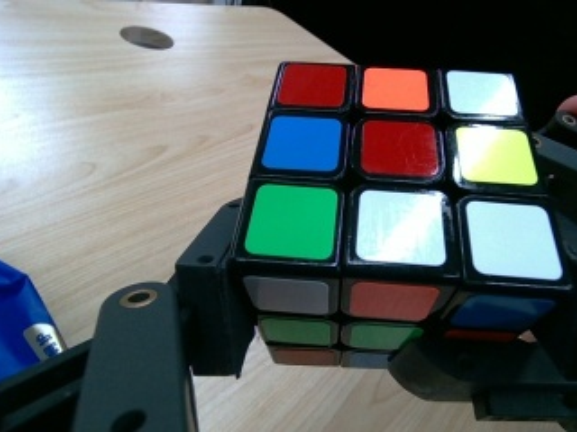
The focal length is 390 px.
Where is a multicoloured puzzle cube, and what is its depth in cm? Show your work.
Location: (397, 242)
Opposite edges: (242, 211), (554, 224)
Span in pixels = √((554 - 242)² + (224 - 211)²) = 312 px
Actual span ≈ 5.6 cm
Distance from the camera = focal length × actual span / span in pixels = 390 × 5.6 / 312 = 7.0 cm
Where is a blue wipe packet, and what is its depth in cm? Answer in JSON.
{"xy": [9, 332], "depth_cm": 13.9}
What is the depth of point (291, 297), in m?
0.071
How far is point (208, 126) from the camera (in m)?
0.324
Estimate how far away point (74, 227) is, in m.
0.214
